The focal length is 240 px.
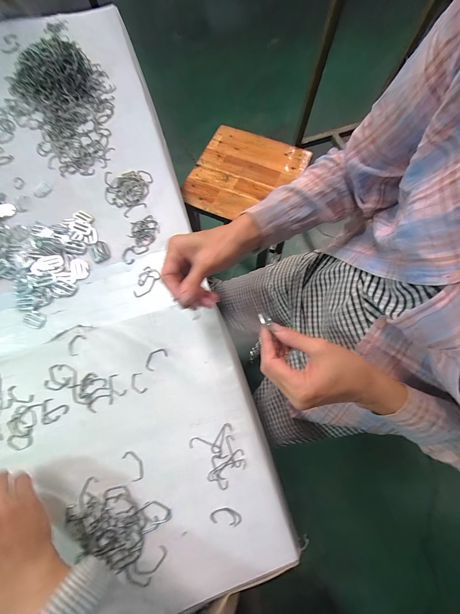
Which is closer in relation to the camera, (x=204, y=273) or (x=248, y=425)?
(x=204, y=273)

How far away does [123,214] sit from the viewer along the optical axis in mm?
446

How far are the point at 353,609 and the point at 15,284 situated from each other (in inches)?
69.54

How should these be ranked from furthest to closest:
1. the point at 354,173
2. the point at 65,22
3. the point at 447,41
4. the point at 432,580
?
the point at 432,580, the point at 65,22, the point at 354,173, the point at 447,41

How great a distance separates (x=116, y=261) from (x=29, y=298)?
14.8cm

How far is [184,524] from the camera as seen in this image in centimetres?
30.9

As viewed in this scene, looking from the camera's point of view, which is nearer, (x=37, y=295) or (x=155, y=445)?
(x=155, y=445)

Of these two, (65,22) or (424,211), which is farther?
(65,22)

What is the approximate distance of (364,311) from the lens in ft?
1.07

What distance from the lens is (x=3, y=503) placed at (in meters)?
0.25

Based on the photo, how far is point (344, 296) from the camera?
1.168 ft

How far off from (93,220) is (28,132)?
10.98 inches

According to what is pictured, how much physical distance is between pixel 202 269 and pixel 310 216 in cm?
16.9

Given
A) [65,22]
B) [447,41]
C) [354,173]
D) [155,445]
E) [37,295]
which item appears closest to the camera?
[447,41]

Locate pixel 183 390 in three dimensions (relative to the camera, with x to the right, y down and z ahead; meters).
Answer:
(-0.069, 0.122, 0.358)

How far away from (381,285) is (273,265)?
0.26 metres

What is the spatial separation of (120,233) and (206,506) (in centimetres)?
43.9

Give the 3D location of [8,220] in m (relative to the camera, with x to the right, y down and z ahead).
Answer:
(-0.402, -0.157, 0.442)

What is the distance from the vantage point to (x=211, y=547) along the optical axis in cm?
30.1

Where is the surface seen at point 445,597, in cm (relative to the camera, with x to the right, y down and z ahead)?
(99.6, 134.3, 112.4)

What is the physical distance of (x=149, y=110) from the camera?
1.854 ft

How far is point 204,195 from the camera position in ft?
2.15

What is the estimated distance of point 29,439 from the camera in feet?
1.11
